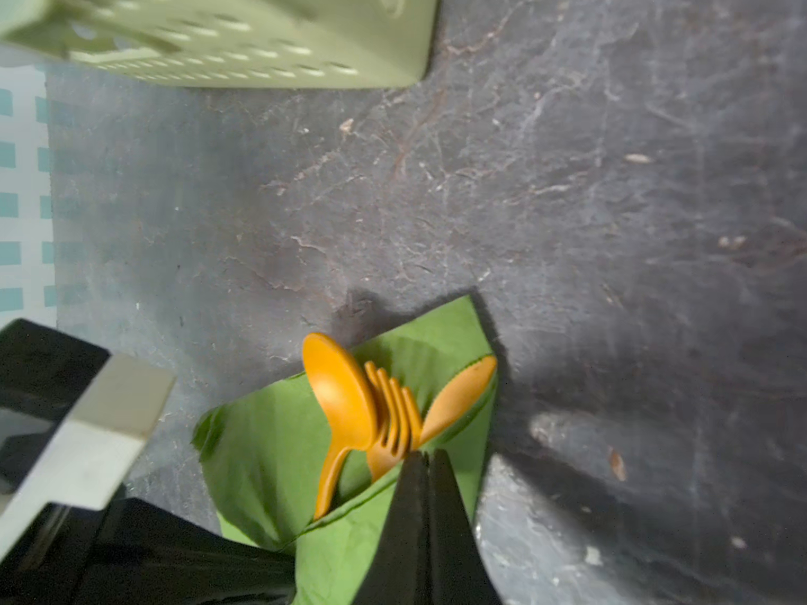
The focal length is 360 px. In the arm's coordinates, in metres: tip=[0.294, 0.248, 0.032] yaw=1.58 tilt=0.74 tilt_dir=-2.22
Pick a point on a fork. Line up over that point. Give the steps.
Fork: pixel (388, 452)
Spot straight below the gripper: (464, 444)
Error right in the image ~ -0.023 m
Error up in the image ~ -0.004 m
Image right, in the arm's axes = (cos(yaw), sin(yaw)) = (cos(1.58), sin(1.58)) = (-0.009, 1.000)
Image up, in the arm's axes = (-sin(yaw), cos(yaw)) = (-1.000, -0.009)
Move = error right * image right + error up * image up = -0.023 * (-0.009, 1.000) + (-0.004) * (-1.000, -0.009) = (0.004, -0.023) m
Goal = tip + move = (0.294, 0.248) + (0.004, -0.023) = (0.298, 0.225) m
Distance to move = sqrt(0.004**2 + (-0.023)**2) = 0.023 m
Lined up to begin with (within 0.02 m)? 0.023 >= 0.02, so no
